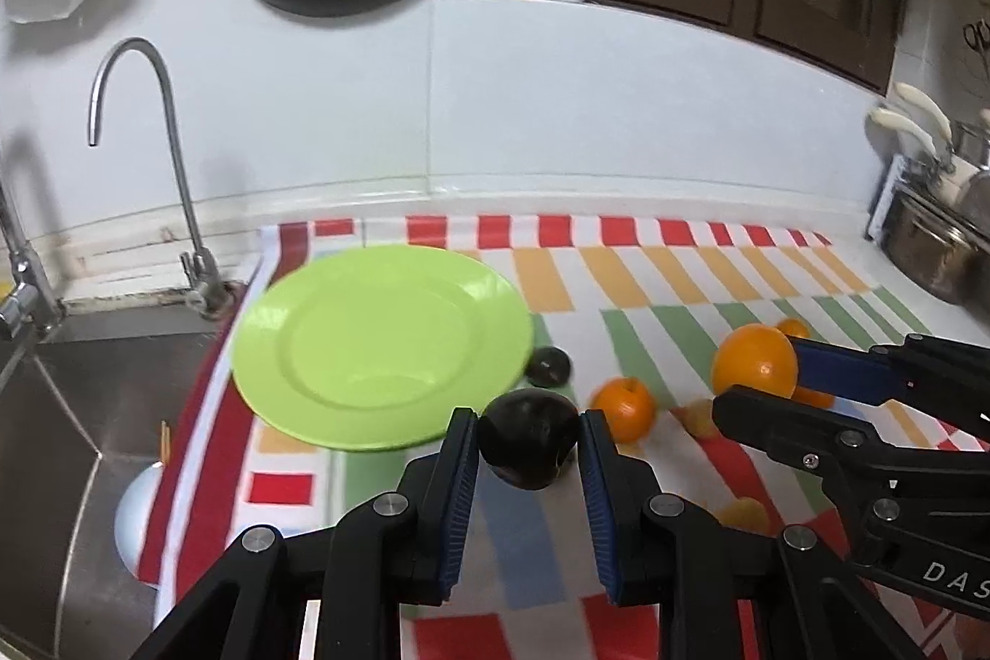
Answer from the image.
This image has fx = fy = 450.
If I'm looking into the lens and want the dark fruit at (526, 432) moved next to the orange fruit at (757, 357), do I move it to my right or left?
Left.

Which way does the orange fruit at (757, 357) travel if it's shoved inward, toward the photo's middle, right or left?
Left.

